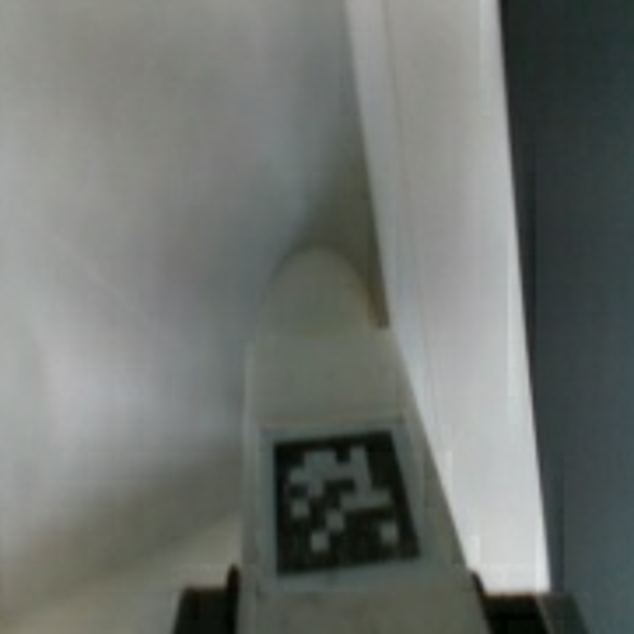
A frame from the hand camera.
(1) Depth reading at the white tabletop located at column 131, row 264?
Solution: about 14.2cm
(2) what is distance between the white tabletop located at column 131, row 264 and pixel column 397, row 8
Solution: about 7.7cm
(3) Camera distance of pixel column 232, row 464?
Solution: about 15.2cm
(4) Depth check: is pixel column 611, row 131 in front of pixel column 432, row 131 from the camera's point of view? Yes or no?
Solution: no
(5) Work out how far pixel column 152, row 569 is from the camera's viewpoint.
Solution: about 15.2cm
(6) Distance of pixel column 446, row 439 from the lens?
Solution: about 12.3cm
